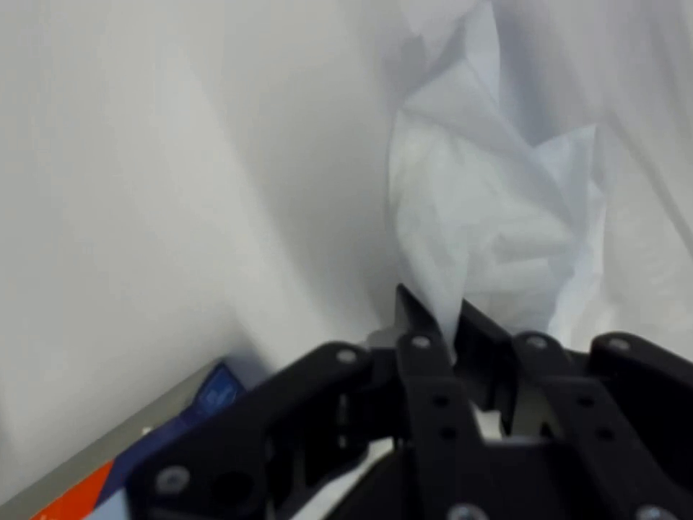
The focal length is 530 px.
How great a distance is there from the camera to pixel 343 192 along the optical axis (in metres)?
0.21

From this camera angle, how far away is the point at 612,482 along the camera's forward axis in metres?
0.08

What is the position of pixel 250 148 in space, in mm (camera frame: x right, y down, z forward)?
(-38, -45, 211)

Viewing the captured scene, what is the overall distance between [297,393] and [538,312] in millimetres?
93

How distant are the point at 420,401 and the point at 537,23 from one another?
157mm

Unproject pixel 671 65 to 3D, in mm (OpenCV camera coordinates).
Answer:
(115, -69, 191)

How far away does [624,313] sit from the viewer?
0.714 ft

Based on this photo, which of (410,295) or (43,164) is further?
(43,164)

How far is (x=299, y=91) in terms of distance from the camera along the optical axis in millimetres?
204

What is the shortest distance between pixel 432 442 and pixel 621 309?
16.3 centimetres

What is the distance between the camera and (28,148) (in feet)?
0.72

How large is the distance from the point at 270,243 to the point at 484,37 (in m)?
0.11

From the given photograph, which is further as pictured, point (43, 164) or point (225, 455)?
point (43, 164)

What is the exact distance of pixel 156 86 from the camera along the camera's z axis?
20.9cm

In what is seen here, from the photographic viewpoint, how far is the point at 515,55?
0.644 feet

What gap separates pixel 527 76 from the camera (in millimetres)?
198

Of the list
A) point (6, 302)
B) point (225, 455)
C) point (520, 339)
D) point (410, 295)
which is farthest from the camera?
point (6, 302)

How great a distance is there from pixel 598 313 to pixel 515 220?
0.08m

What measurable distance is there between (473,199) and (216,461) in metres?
0.11

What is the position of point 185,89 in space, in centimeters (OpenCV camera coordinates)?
(-6.4, -6.8, 20.8)

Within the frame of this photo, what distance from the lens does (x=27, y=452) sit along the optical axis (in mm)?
255

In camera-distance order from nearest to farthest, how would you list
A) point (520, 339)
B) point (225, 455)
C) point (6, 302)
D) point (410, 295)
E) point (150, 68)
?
1. point (225, 455)
2. point (520, 339)
3. point (410, 295)
4. point (150, 68)
5. point (6, 302)

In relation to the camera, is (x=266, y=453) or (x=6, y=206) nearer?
(x=266, y=453)
